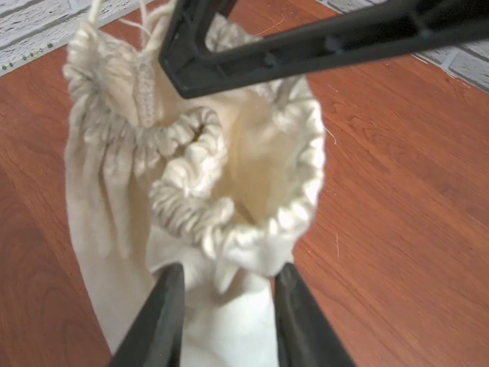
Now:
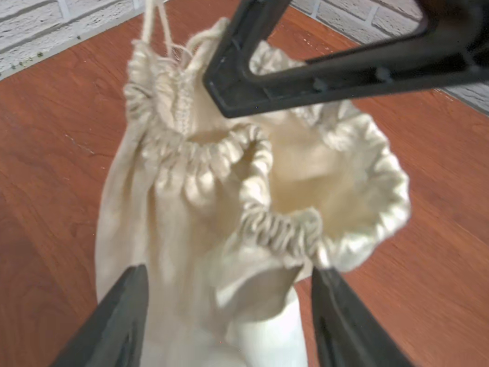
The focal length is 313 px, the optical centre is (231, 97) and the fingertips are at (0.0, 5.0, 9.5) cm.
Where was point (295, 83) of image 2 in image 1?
[246, 59]
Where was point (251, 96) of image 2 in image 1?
[206, 75]
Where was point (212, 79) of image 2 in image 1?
[167, 58]
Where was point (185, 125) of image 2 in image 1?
[150, 110]
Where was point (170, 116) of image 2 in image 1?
[131, 100]
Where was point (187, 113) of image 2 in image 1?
[151, 97]
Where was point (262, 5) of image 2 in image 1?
out of view
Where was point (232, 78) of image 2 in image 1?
[186, 56]
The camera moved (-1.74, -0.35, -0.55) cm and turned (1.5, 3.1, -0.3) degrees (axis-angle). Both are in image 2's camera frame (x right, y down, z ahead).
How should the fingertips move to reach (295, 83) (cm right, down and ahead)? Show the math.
Match in image 1: (246, 59)
Lens distortion: small
With the camera's turn undone = (246, 59) rotated by (-1.5, -3.1, 0.3) degrees = (229, 67)
Parallax in x = 229 − 295 = -66 px
Pixels from centre = 229 − 231 = -2 px
Depth = (focal length × move right − pixels from centre × move ahead) / parallax = (313 × (-1.74) − (-2) × (-0.55)) / (-66) = (-544.62 − 1.1) / (-66) = -545.72 / (-66) = 8.3 cm
Right of the camera = (x − centre x) × depth / focal length = (295 − 231) × 8.3 / 313 = 1.7 cm
Down from the camera = (y − centre y) × depth / focal length = (83 − 97) × 8.3 / 313 = -0.4 cm
From the fingertips = (right, down, depth) − fingertips = (1.7, -0.4, 8.3) − (0.0, 5.0, 9.5) = (1.7, -5.4, -1.2) cm
If I closed now, would that point be between the fingertips? no
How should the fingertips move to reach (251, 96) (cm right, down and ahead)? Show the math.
Match in image 1: (206, 75)
Lens distortion: small
With the camera's turn undone = (206, 75) rotated by (-1.5, -3.1, 0.3) degrees = (189, 83)
Parallax in x = 189 − 251 = -62 px
Pixels from centre = 189 − 231 = -42 px
Depth = (focal length × move right − pixels from centre × move ahead) / parallax = (313 × (-1.74) − (-42) × (-0.55)) / (-62) = (-544.62 − 23.1) / (-62) = -567.72 / (-62) = 9.2 cm
Right of the camera = (x − centre x) × depth / focal length = (251 − 231) × 9.2 / 313 = 0.6 cm
Down from the camera = (y − centre y) × depth / focal length = (96 − 97) × 9.2 / 313 = 0.0 cm
From the fingertips = (right, down, depth) − fingertips = (0.6, 0.0, 9.2) − (0.0, 5.0, 9.5) = (0.6, -5.0, -0.3) cm
If I closed now, would that point be between the fingertips? no
